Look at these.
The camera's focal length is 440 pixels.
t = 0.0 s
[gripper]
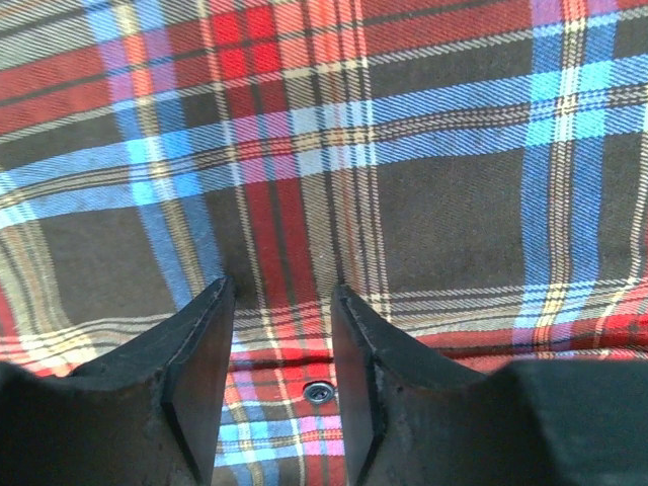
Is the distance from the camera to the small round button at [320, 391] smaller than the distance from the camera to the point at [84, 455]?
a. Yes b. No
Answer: b
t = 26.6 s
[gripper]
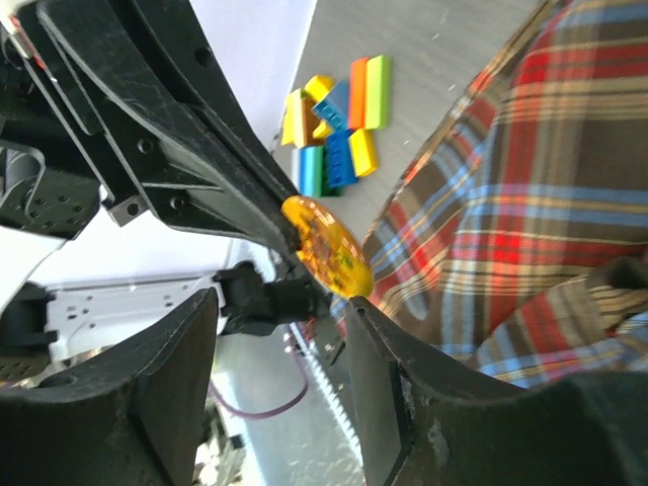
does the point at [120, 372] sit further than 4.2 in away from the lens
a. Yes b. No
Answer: b
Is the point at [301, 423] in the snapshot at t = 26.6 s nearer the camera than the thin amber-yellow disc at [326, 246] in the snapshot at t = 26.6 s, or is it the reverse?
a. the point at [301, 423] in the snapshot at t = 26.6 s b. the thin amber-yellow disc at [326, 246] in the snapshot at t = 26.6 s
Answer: b
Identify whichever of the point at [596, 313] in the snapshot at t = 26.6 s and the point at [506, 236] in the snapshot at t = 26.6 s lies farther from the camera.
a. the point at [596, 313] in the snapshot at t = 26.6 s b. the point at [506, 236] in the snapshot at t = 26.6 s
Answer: b
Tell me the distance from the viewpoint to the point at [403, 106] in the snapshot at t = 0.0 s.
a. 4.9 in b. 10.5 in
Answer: a
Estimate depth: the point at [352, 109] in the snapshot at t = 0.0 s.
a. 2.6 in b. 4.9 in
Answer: b
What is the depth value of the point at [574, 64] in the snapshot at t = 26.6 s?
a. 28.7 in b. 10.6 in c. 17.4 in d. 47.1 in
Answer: b
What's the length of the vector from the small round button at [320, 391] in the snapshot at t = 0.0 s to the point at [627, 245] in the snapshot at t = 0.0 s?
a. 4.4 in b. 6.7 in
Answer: a
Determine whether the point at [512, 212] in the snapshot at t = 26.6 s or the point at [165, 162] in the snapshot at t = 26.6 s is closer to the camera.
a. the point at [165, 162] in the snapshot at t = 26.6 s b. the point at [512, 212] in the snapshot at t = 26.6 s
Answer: a
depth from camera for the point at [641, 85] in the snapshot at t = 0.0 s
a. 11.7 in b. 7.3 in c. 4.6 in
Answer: c
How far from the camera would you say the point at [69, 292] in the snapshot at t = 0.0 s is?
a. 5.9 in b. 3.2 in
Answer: a
